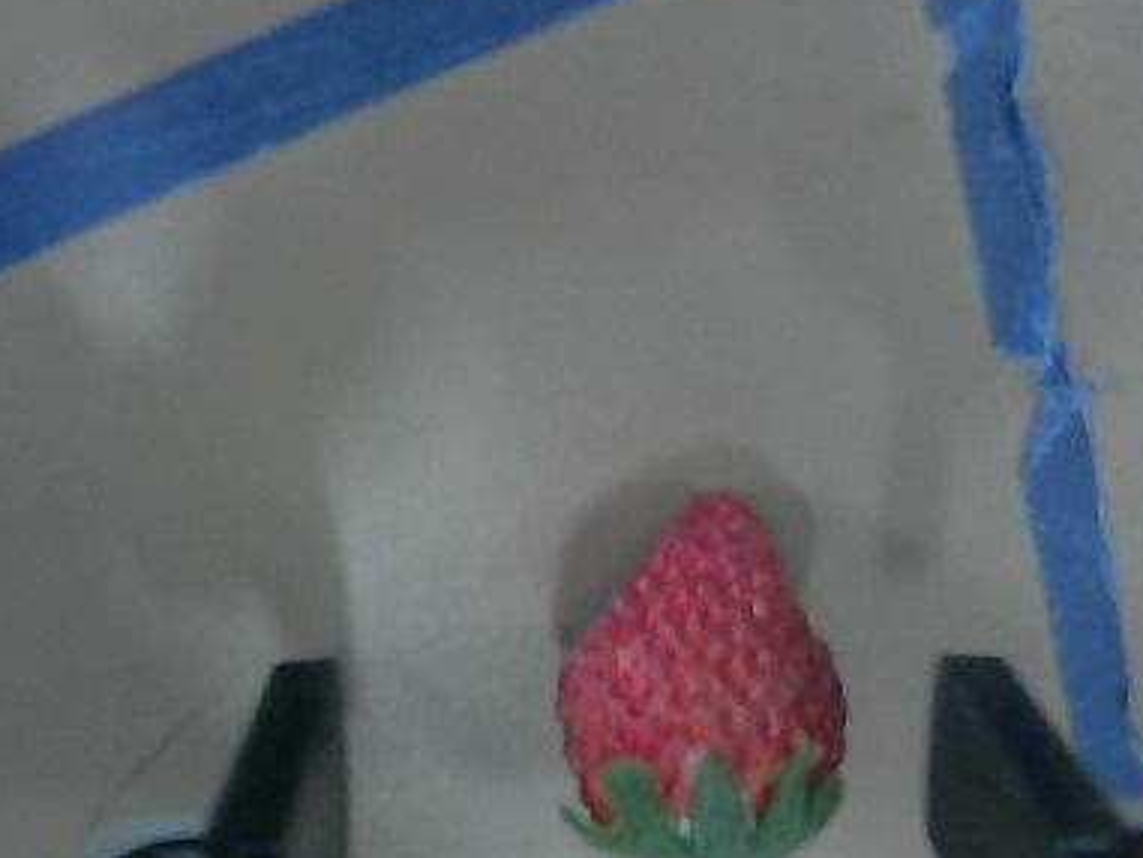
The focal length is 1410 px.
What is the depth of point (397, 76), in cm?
12.8
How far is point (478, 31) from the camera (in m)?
0.128
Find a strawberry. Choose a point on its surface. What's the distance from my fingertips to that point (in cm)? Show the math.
Where the fingertips would meet: pixel (640, 726), depth ≈ 15.9 cm
Strawberry: pixel (700, 697), depth ≈ 14.1 cm
Forward = object depth - fingertip depth = 14.1 - 15.9 = -1.8 cm
Right of the fingertips ≈ 0.5 cm
Down from the fingertips ≈ -0.7 cm
Straight-line distance = √(forward² + right² + down²) = √((-1.8)² + 0.5² + (-0.7)²) = 2.0 cm
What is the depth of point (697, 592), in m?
0.147
